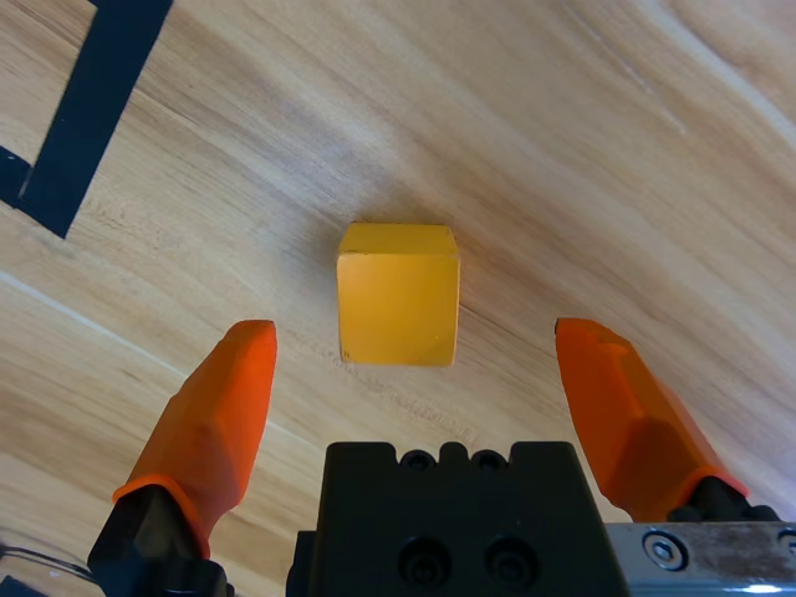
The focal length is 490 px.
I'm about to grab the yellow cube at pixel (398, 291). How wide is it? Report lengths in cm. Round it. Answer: 4cm wide.
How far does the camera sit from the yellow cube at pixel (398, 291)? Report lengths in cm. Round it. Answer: Estimated at 15cm.
